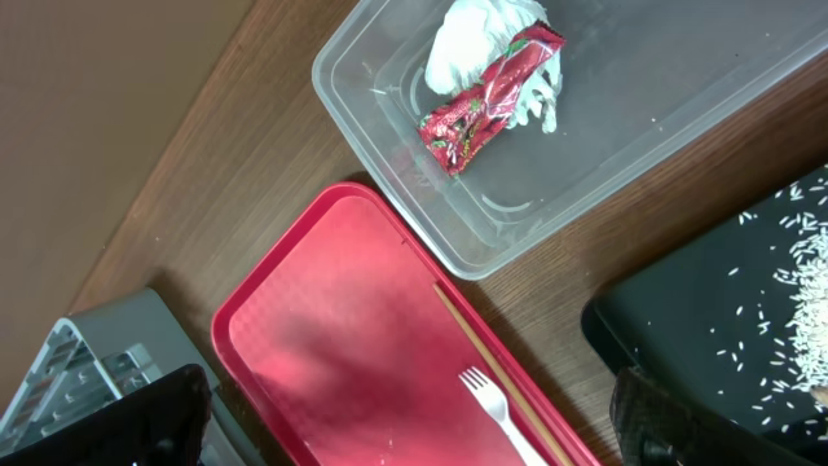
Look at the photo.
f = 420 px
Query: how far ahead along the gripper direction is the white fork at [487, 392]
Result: 0.21 metres
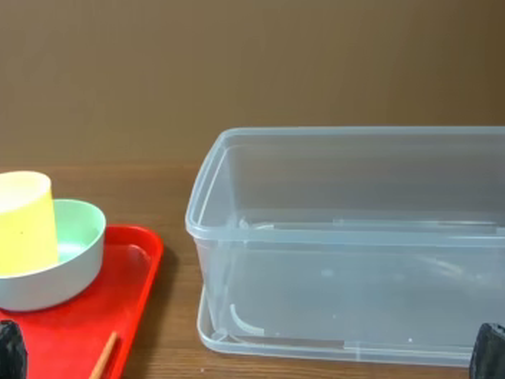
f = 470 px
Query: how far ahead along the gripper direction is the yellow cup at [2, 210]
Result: 0.24 metres
